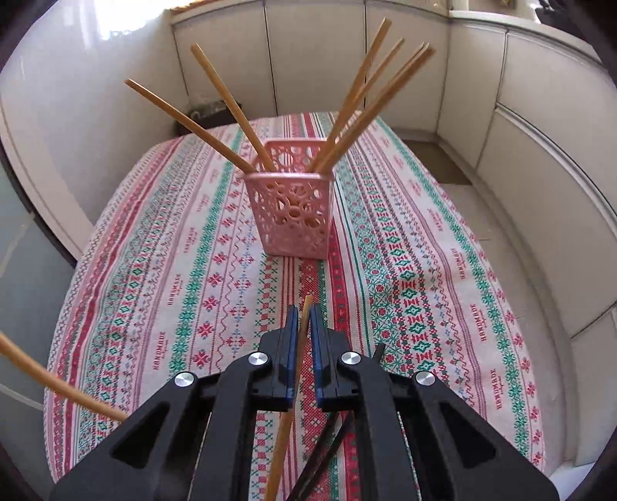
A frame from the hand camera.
Any idea how far the surface at 473,142 is from the surface at 328,395?
1074 millimeters
Of the surface at 109,306 and the surface at 499,274, which lies nearer to the camera?
the surface at 109,306
how much deeper in the frame is the surface at 467,177 than the surface at 328,395
790 millimeters
Give the depth of the surface at 502,238 relative to the camera.
635 millimeters
Estimate how far the surface at 109,306 lies from the surface at 467,177 in the physical scene.
1242 millimeters
the surface at 473,142 further from lens than the surface at 294,207
yes
